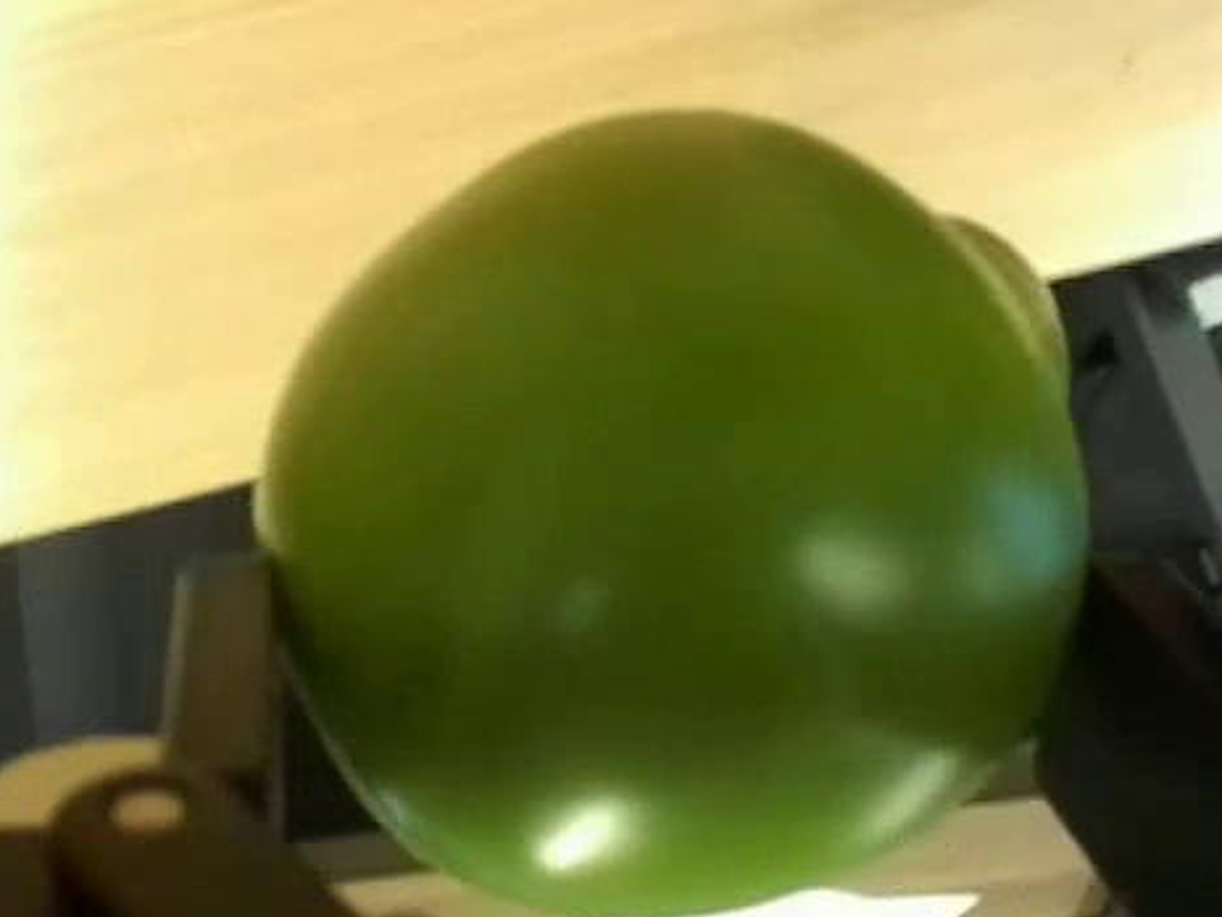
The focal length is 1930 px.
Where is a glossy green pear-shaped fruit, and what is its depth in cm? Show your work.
Location: (678, 462)
Opposite edges: (281, 609), (1064, 417)
Span in pixels = sqrt((1064 - 281)**2 + (609 - 417)**2) = 806 px
Actual span ~ 6.1 cm
Distance from the camera = focal length * actual span / span in pixels = 1930 * 6.1 / 806 = 14.6 cm
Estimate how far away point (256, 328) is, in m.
0.329
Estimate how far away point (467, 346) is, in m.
0.141
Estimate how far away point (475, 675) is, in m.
0.141
